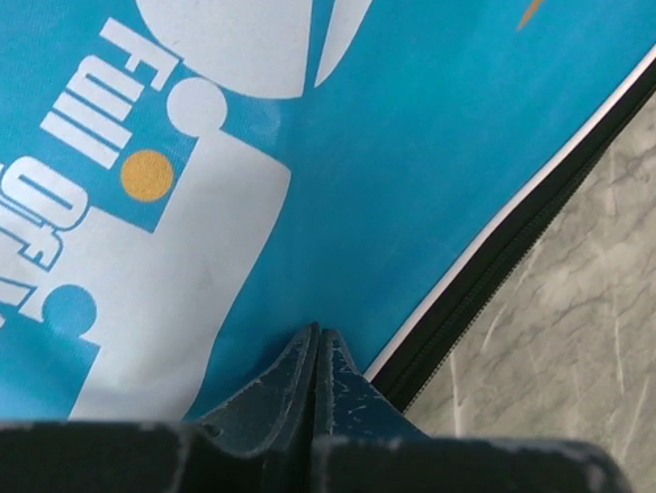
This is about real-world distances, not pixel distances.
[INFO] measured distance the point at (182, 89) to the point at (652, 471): 9.1 inches
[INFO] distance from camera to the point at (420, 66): 5.8 inches
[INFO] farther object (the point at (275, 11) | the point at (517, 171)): the point at (517, 171)
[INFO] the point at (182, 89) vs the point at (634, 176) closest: the point at (182, 89)
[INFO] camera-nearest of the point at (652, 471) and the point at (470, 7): the point at (470, 7)
